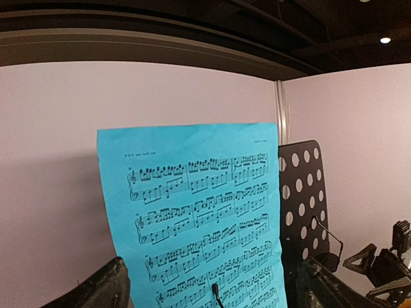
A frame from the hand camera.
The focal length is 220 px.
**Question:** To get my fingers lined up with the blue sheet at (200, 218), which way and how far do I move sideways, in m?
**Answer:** 0.013 meters left, roughly.

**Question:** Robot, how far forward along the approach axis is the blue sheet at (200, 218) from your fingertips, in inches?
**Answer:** 4.2 inches forward.

